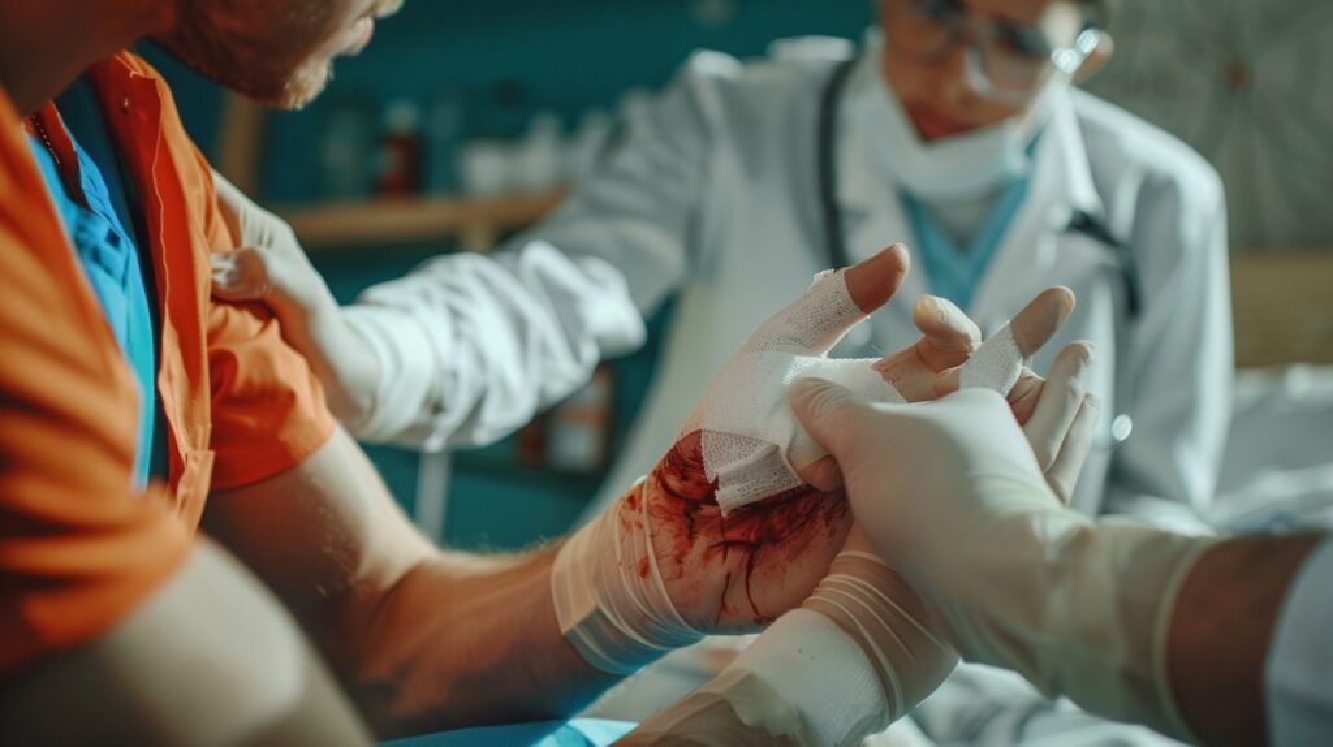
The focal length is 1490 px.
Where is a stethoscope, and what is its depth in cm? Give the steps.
Location: (1073, 225)
Endpoints: (818, 142), (1137, 319)
Size in the image = √((1137 - 818)² + (319 - 142)²) = 365 px
Real size ≈ 29.6 cm
Distance from the camera = focal length · real size / size in the image = 1490 · 29.6 / 365 = 120.8 cm
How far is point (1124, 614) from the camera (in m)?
0.624
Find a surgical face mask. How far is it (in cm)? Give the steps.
Location: (953, 154)
Endpoints: (868, 137), (1029, 149)
Size in the image = √((1029 - 868)² + (149 - 137)²) = 161 px
Real size ≈ 12.9 cm
Distance from the camera = focal length · real size / size in the image = 1490 · 12.9 / 161 = 119.4 cm
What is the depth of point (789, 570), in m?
0.765
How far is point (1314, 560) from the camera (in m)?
0.603
